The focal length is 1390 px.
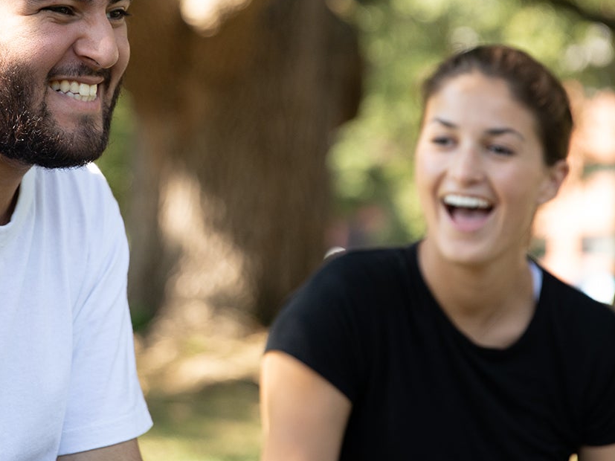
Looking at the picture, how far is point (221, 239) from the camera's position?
10.7 meters

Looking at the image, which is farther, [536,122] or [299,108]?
[299,108]

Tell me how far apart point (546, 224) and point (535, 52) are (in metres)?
36.1

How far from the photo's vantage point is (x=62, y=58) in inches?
98.4

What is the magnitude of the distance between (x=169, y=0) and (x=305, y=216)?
2714 mm

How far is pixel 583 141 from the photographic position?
67.1ft

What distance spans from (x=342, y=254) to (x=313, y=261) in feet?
26.0

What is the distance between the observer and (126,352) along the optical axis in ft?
8.70

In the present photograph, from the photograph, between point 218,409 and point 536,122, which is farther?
point 218,409

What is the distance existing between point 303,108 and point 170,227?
1399 mm

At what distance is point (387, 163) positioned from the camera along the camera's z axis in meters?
34.3

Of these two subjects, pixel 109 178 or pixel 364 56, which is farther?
pixel 109 178

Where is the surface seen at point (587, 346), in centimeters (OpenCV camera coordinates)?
(62, 25, 310)

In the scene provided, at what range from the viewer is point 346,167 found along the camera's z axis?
121 feet

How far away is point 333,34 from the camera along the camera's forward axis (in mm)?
11475

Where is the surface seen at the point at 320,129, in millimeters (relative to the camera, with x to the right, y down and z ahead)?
(105, -808, 11071)

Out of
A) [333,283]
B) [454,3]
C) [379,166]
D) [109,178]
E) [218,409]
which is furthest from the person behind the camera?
[379,166]

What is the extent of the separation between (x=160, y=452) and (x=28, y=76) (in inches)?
208

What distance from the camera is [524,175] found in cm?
327

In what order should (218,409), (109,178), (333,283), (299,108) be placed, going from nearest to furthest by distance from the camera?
1. (333,283)
2. (218,409)
3. (299,108)
4. (109,178)

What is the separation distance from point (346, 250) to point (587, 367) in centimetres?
59

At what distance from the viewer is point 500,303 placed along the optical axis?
316 cm

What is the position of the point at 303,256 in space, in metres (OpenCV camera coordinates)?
(-0.04, 0.20, 10.96)
